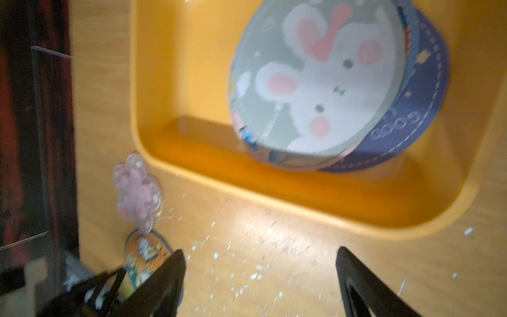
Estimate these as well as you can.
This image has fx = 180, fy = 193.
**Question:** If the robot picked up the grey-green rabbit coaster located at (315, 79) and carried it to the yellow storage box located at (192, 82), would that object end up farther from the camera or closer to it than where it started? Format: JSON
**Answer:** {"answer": "farther"}

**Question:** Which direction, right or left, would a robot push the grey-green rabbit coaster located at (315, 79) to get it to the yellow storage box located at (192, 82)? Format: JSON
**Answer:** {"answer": "left"}

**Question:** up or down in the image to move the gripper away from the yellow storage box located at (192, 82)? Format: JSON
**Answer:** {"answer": "down"}

